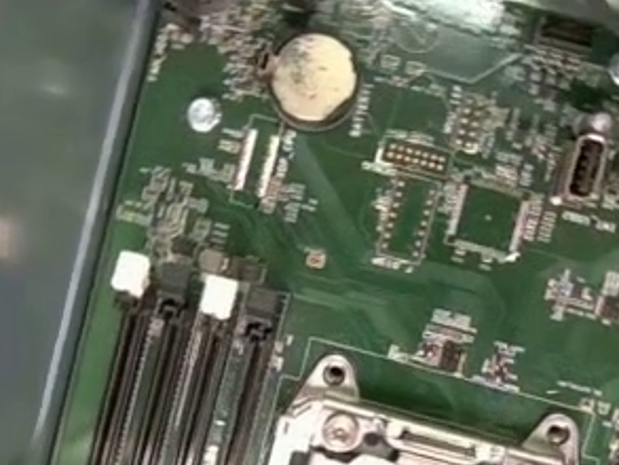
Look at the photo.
How far apart, point to point, are the green motherboard at (518,201) and the cpu cover at (413,455), in mm? Tell me briefly. It's about 66 millimetres.
How far back from the lens is point (104,246), in mm? Tell me briefly. 207 millimetres, roughly.
distance camera the green motherboard at (518,201)
Use mm. Tell me briefly. I'd say 200 millimetres.
depth of the cpu cover at (413,455)
Use mm. Tell me briefly. That's 193 millimetres.
